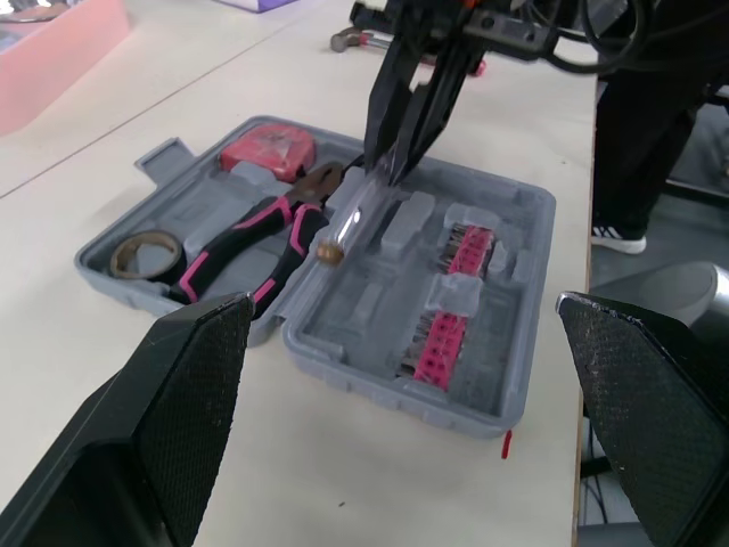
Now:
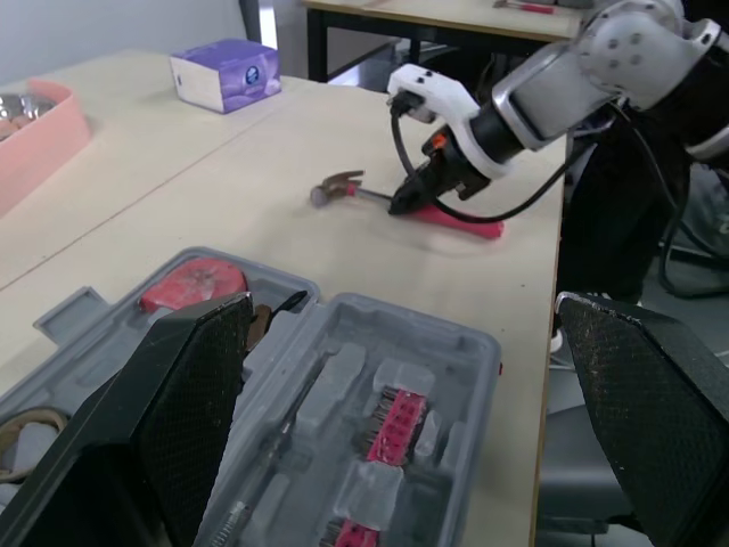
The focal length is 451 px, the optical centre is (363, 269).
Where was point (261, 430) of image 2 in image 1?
[352, 250]
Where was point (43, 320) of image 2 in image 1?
[143, 161]
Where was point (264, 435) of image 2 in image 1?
[355, 254]
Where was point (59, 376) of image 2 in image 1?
[160, 211]
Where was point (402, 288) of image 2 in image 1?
[455, 159]
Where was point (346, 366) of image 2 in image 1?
[419, 208]
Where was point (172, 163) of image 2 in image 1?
[217, 54]
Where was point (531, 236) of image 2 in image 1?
[568, 123]
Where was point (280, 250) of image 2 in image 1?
[337, 126]
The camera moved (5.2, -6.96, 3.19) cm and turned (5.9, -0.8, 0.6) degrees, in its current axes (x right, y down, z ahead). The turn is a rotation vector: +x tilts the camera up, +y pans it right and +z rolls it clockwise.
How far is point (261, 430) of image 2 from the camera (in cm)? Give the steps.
Match in image 1: (352, 250)
Lens distortion: small
Without the rotation = (352, 250) rotated by (-5.9, 0.8, -0.6) degrees = (358, 297)
Disparity in y = 297 - 430 = -133 px
Pixels from centre = 297 - 269 = 28 px
Depth = (focal length × move down - pixels from centre × move ahead) / disparity = (451 × (-6.96) - 28 × 3.19) / (-133) = (-3138.96 - 89.32) / (-133) = -3228.28 / (-133) = 24.3 cm
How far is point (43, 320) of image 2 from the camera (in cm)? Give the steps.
Match in image 1: (143, 161)
Lens distortion: small
Without the rotation = (143, 161) rotated by (-5.9, 0.8, -0.6) degrees = (154, 212)
Disparity in x = 154 - 43 = 111 px
Pixels from centre = 154 - 363 = -209 px
Depth = (focal length × move right - pixels from centre × move ahead) / disparity = (451 × 5.2 - (-209) × 3.19) / 111 = (2345.2 - (-666.71)) / 111 = 3011.91 / 111 = 27.1 cm
